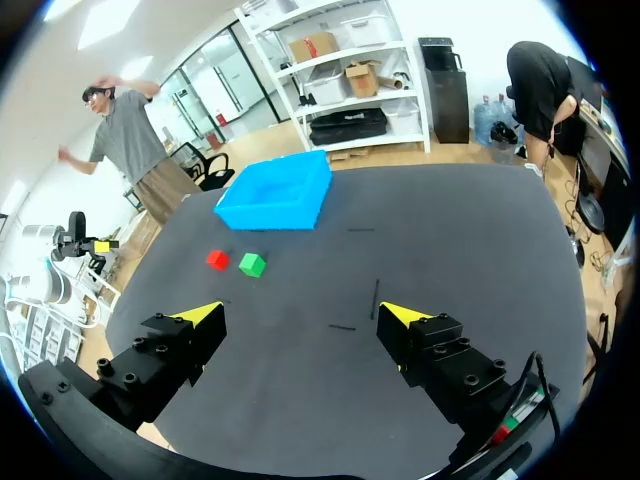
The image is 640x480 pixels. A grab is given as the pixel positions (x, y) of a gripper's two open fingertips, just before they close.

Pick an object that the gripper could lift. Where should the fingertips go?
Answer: [[212, 272], [229, 252]]

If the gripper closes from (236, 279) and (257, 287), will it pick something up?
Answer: No

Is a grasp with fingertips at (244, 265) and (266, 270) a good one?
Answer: Yes

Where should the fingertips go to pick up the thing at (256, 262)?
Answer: [[247, 283], [262, 253]]

